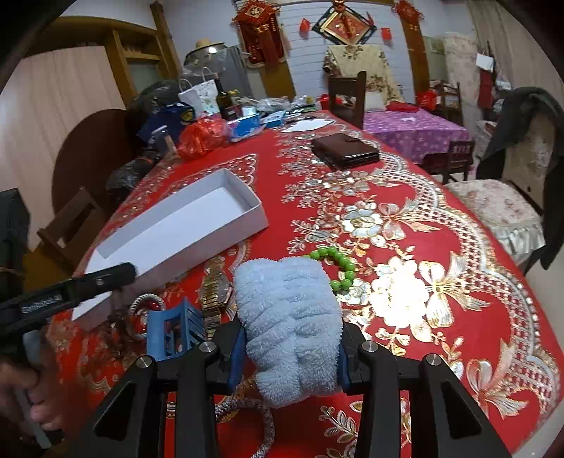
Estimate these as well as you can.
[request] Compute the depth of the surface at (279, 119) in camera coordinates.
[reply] 738 millimeters.
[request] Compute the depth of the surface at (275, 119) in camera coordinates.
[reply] 741 millimeters.
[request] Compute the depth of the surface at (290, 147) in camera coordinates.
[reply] 495 millimeters.
